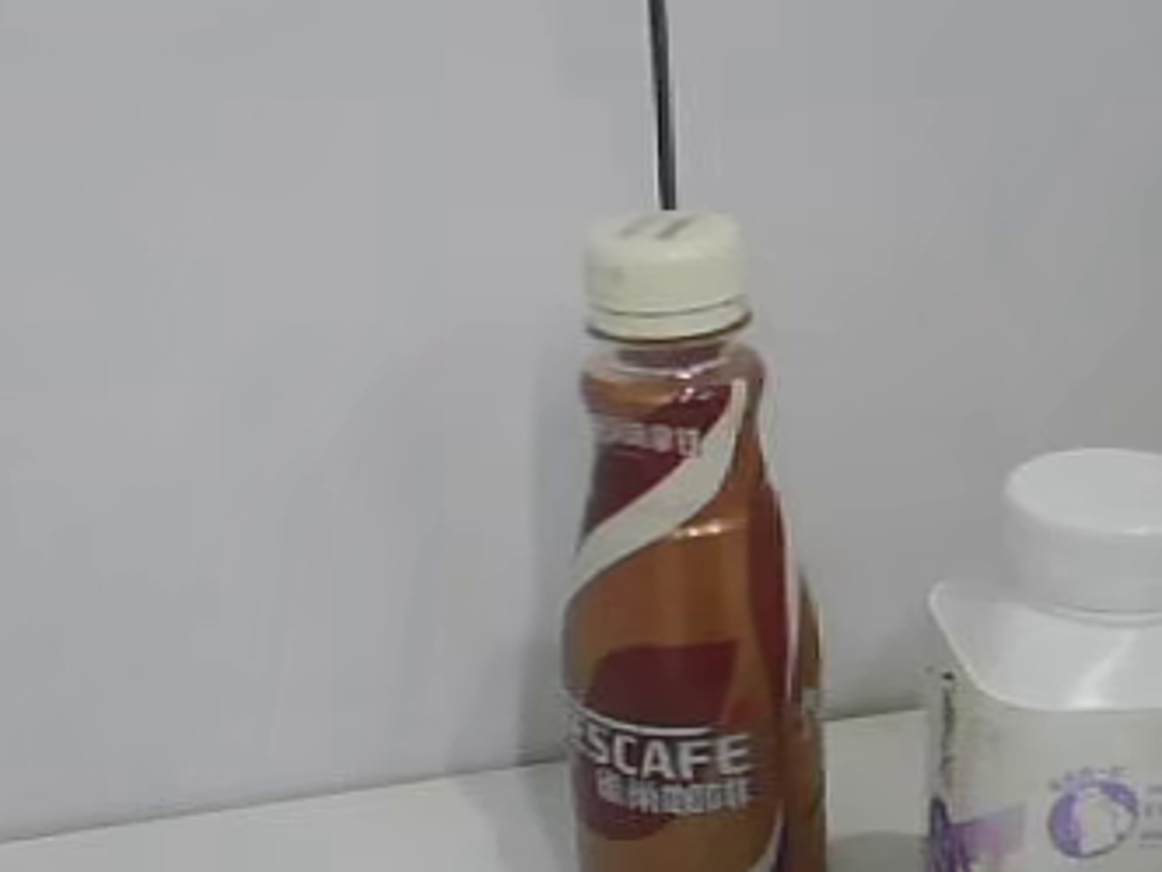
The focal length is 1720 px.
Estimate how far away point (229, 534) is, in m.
0.412
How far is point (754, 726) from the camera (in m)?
0.350
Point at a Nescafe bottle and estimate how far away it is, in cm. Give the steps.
Pixel: (687, 646)
Opposite edges: (572, 595), (803, 587)
Size in pixels = sqrt((803 - 572)^2 + (595 - 587)^2) = 231 px
Actual size: about 4.7 cm
Distance from the camera = focal length * actual size / size in pixels = 1720 * 4.7 / 231 = 35.0 cm
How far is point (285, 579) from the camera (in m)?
0.420
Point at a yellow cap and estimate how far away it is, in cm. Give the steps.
Pixel: (663, 274)
Opposite edges: (586, 274), (743, 274)
Size in pixels = 743 - 586 = 157 px
Actual size: about 3.0 cm
Distance from the camera = focal length * actual size / size in pixels = 1720 * 3.0 / 157 = 32.9 cm
